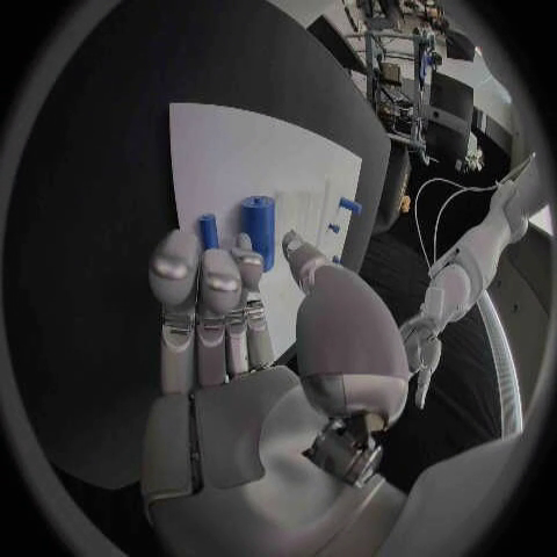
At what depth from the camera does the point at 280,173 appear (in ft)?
0.526

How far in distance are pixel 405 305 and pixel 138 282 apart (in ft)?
5.580

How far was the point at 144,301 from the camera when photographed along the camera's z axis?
0.115 m

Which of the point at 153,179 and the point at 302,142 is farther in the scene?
the point at 302,142

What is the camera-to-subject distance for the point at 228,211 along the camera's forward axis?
5.47 inches

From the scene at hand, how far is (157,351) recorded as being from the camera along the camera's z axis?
0.143 meters

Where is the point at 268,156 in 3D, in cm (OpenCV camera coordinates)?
(-0.5, -10.1, 14.2)

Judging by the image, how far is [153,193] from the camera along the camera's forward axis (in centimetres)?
9.2

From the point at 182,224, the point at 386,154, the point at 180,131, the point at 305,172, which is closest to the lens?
the point at 180,131

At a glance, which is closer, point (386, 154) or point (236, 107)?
point (236, 107)

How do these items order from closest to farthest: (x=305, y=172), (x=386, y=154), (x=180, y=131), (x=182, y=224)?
1. (x=180, y=131)
2. (x=182, y=224)
3. (x=305, y=172)
4. (x=386, y=154)

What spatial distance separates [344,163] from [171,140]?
27.6 centimetres

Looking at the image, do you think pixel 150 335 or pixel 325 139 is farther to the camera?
pixel 325 139

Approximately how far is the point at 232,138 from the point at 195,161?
3.7 centimetres

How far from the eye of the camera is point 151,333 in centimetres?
12.9

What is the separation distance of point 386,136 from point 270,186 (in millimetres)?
553

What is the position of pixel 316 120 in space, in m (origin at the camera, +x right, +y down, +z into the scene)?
(0.057, -0.171, 0.164)

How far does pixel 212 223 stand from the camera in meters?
0.118

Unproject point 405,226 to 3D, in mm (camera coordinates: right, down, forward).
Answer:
(2333, -721, 2112)

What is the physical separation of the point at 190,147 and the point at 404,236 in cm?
321.7

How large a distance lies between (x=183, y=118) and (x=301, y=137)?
134 millimetres

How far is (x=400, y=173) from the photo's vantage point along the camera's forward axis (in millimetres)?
914

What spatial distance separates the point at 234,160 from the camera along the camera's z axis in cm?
12.2
